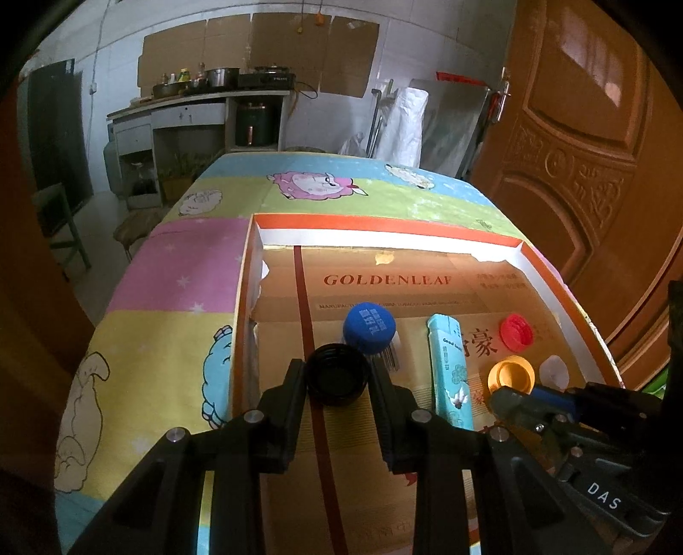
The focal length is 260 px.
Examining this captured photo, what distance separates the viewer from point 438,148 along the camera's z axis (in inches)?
50.52

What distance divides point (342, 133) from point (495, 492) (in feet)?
6.731

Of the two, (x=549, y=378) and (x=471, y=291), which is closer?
(x=549, y=378)

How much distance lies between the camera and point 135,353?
0.408ft

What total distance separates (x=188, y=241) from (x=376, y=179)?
0.969 ft

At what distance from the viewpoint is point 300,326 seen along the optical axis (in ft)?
0.505

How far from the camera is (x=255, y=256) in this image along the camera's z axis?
17.8 centimetres

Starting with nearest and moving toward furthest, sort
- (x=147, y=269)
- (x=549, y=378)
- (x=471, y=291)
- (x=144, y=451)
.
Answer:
(x=144, y=451) < (x=549, y=378) < (x=147, y=269) < (x=471, y=291)

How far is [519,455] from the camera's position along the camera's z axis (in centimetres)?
5.2

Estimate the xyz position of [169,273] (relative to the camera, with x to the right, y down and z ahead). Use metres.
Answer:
(-0.134, -0.020, 0.176)

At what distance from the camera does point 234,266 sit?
0.637 ft

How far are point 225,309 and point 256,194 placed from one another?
0.608 feet

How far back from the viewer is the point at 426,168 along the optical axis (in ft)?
4.551

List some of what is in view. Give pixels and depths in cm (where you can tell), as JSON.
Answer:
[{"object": "red cap", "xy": [517, 333], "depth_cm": 16.7}, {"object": "light-blue lighter box", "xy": [449, 369], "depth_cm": 13.5}, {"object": "cardboard tray", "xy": [384, 223], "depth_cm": 21.8}, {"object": "blue cap", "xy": [369, 328], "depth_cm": 14.5}, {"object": "wooden door", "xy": [589, 141]}, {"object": "black bottle cap", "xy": [338, 374], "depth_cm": 12.6}]

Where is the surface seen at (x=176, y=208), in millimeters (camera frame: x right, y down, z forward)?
(-188, -104, 248)

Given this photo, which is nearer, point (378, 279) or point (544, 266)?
point (378, 279)

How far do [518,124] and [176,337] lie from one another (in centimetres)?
104.4

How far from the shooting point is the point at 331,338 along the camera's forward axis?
15.0 centimetres
